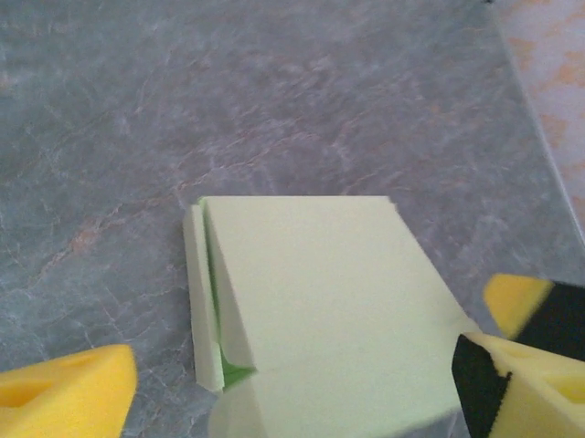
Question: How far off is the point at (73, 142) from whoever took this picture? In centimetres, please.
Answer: I'd estimate 21.8 cm.

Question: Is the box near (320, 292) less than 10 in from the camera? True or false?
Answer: true

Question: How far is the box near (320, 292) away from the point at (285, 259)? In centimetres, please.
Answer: Looks like 2.6 cm.

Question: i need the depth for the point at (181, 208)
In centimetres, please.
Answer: 23.9 cm or so.

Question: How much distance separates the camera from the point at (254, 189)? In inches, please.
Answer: 10.5 in.

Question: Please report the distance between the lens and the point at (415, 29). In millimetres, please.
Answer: I'd say 422 mm.

